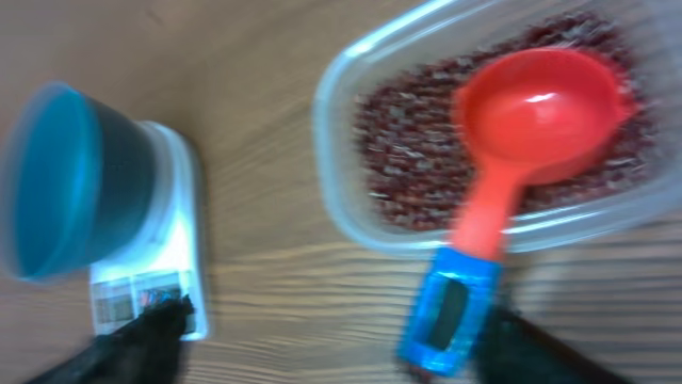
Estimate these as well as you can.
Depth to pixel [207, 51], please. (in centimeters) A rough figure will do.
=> 37 cm
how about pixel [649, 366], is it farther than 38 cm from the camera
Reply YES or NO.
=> NO
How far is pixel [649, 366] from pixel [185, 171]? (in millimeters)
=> 353 mm
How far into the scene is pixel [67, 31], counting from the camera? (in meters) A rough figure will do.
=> 0.56 m
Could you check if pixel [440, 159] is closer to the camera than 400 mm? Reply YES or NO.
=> YES
